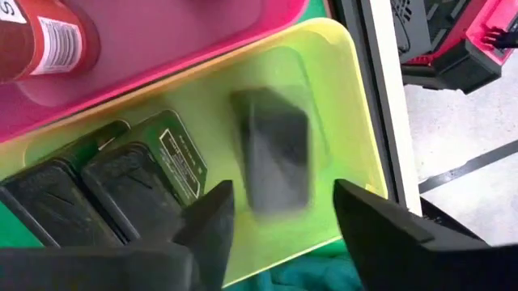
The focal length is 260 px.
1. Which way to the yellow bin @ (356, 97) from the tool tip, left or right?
Right.
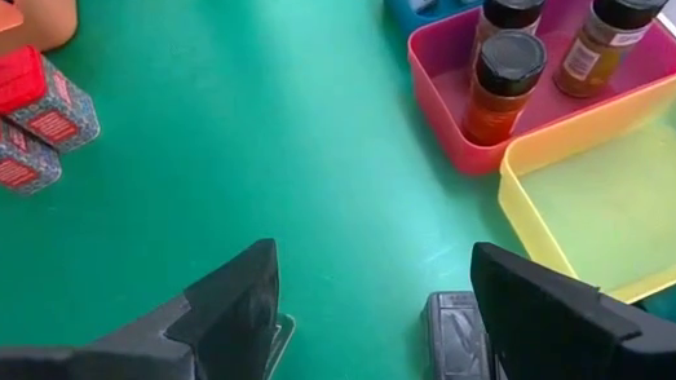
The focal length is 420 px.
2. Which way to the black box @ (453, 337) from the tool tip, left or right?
Right.
